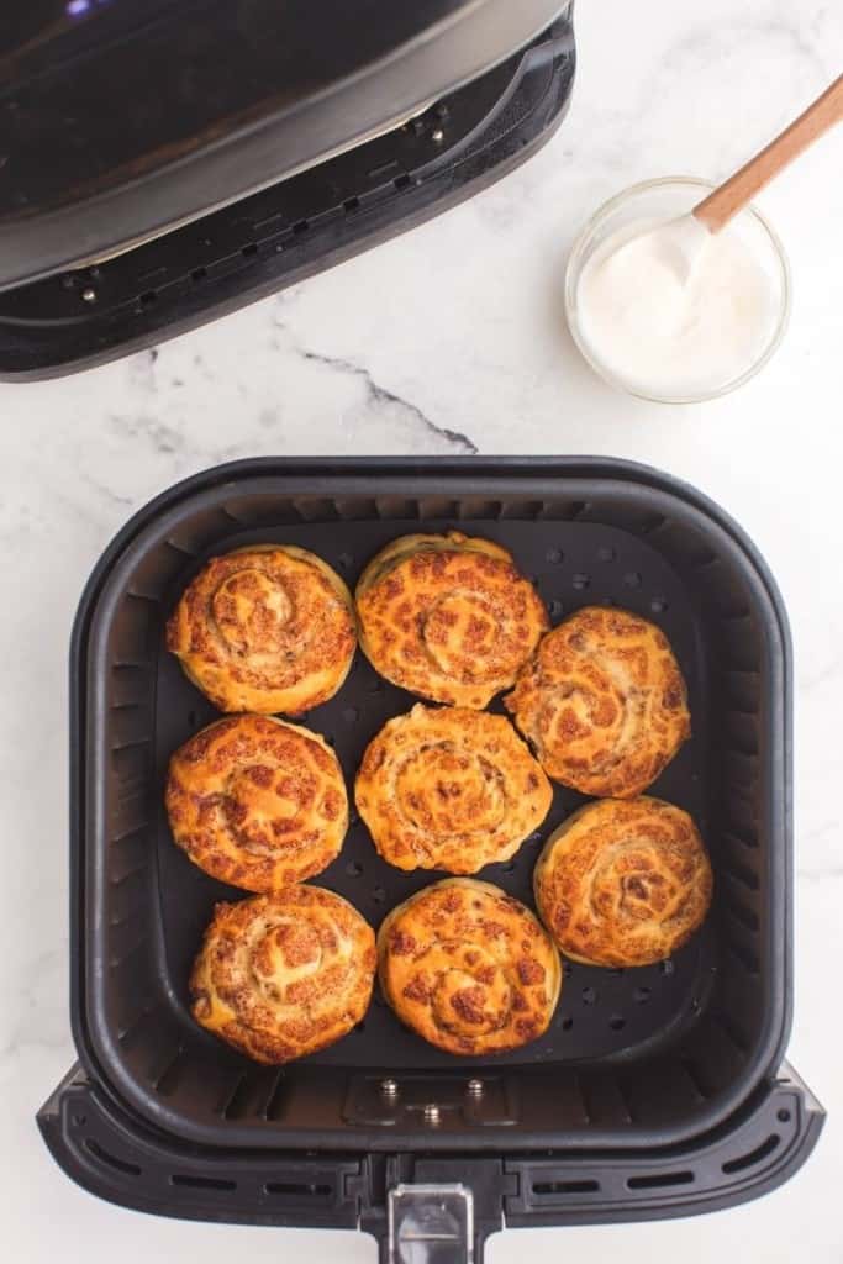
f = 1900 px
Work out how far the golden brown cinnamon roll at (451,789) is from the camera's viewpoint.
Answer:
68 cm
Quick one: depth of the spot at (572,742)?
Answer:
68 cm
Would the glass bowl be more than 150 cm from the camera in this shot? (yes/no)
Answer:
No
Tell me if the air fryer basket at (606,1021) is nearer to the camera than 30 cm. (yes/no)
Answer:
No
